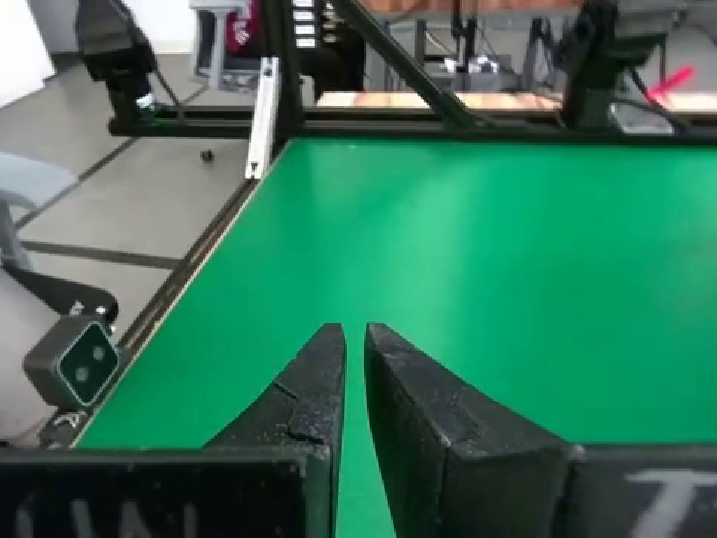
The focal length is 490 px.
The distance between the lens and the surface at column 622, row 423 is 29.4 centimetres.
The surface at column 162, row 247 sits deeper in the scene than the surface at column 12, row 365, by 120.7 centimetres.
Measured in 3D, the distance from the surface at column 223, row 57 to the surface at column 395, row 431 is 207.9 centimetres.
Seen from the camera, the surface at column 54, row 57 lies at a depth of 359.7 centimetres.
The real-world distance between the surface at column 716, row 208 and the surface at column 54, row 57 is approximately 442.6 centimetres.
